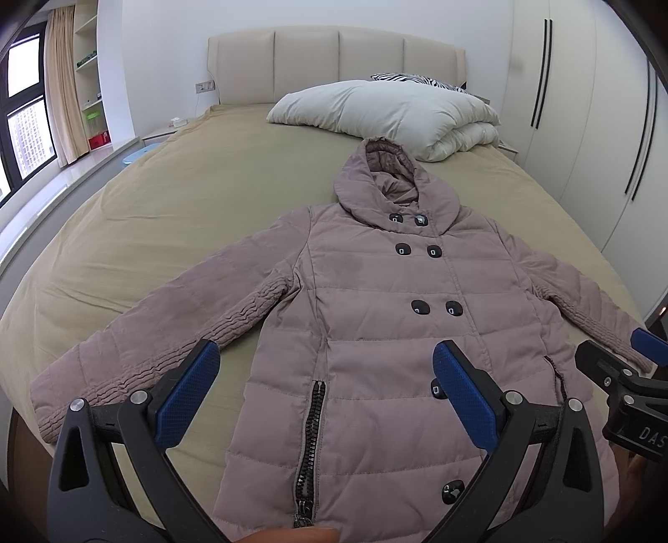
(1) Where along the depth axis is the tan bed at pixel (167, 217), counting from the camera? Don't use digits.
Solution: nineteen inches
(2) Is there a folded white duvet in view?
Solution: yes
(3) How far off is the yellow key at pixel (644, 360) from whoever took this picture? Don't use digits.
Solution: not in this picture
